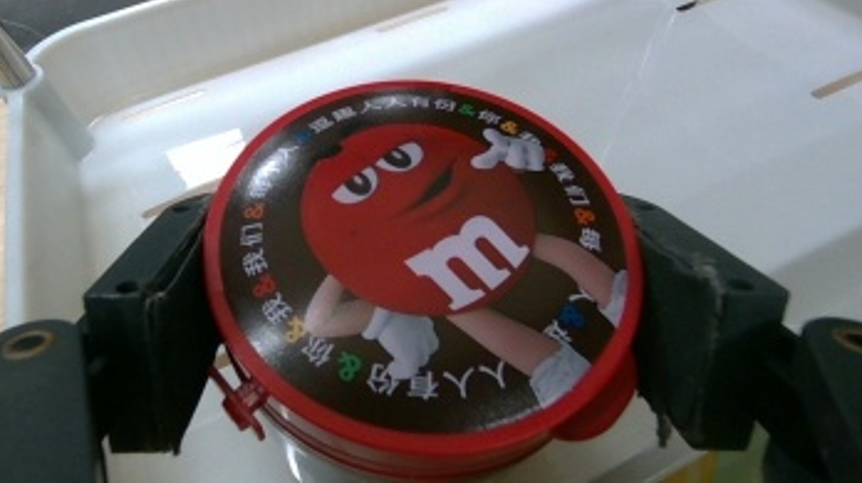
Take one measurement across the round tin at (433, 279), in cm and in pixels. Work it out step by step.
Physical size ~ 6.1 cm
Endpoints: (209, 279), (637, 279)
Size in pixels = 637 - 209 = 428 px
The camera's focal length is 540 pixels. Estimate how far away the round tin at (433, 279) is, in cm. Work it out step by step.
Depth = focal length * physical size / size in pixels = 540 * 6.1 / 428 = 7.7 cm
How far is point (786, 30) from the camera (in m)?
0.23
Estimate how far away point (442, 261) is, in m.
0.08
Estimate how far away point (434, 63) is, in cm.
23.0
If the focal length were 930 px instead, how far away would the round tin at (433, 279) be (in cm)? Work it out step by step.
Depth = focal length * physical size / size in pixels = 930 * 6.1 / 428 = 13.3 cm
